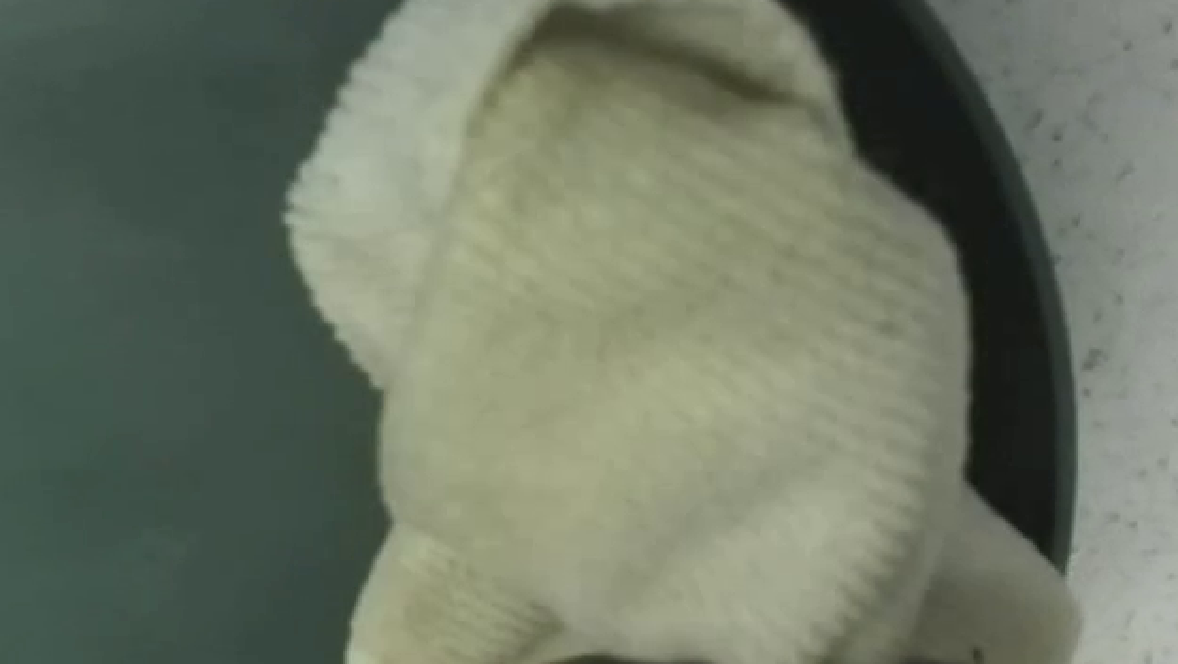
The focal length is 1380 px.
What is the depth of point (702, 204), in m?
0.13
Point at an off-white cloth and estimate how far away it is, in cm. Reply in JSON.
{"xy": [641, 297], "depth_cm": 13.4}
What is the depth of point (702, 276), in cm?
13.2
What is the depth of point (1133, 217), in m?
0.20
